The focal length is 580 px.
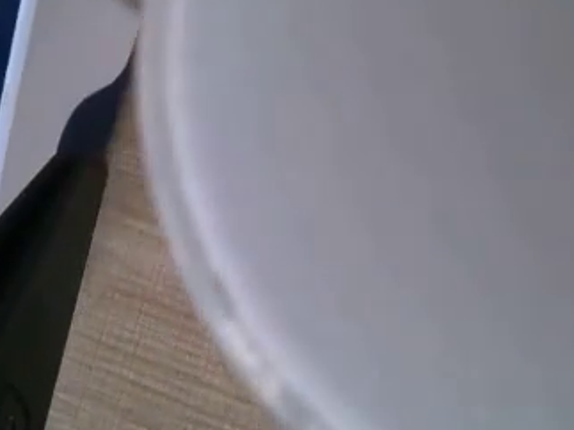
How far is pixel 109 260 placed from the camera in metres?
0.205

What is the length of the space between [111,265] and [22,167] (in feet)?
0.202

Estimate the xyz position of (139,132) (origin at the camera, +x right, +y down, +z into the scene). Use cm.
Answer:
(-5.2, -2.9, 20.5)

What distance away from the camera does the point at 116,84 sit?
7.26 inches

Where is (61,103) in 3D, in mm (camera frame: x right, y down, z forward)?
(-62, -31, 158)

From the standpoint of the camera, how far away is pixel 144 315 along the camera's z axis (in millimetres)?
202

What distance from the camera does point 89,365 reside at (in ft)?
0.670

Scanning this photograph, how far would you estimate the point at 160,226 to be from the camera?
203 mm

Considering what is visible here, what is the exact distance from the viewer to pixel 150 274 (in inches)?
7.98

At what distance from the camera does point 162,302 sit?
20.1 centimetres

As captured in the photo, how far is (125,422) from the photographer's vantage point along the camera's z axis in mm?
202

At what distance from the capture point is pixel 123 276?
0.204 m

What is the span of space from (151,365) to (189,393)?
0.052ft

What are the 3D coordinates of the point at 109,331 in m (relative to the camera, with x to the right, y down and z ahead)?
(-0.061, 0.040, 0.204)

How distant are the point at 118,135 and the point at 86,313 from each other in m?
0.063
